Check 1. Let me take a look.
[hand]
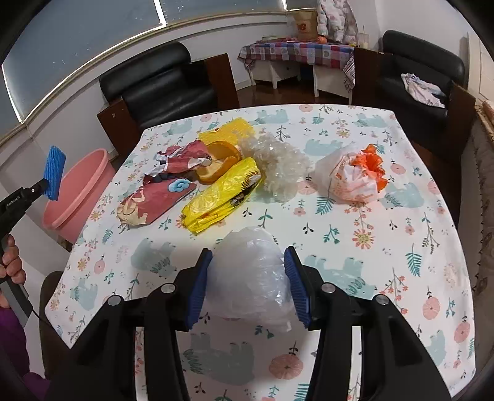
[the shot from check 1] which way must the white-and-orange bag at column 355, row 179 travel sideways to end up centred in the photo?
Left.
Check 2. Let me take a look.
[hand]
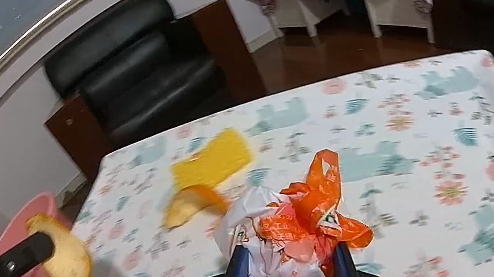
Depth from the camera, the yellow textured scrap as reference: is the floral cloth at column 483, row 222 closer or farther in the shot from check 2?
Closer.
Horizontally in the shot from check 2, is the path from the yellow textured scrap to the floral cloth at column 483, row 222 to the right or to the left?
Right.
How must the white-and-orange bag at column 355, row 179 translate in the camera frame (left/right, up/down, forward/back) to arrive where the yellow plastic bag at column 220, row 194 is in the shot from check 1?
Left: 11.9 cm, then down: 1.3 cm, then forward: 3.4 cm.
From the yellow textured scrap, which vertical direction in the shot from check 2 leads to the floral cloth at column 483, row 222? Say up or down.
Down.
